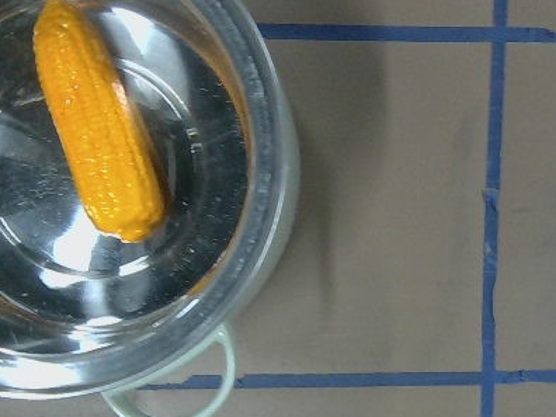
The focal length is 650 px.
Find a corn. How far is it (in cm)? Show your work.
Position in the image: (100, 127)
Edge pixels: (58, 133), (133, 107)
Size in the image = √((133 − 58)² + (133 − 107)²) = 79 px
Actual size ≈ 4.2 cm
Depth = focal length × actual size / size in the image = 650 × 4.2 / 79 = 34.6 cm
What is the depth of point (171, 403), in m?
0.45
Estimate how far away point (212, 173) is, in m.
0.40
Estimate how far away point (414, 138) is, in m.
0.44
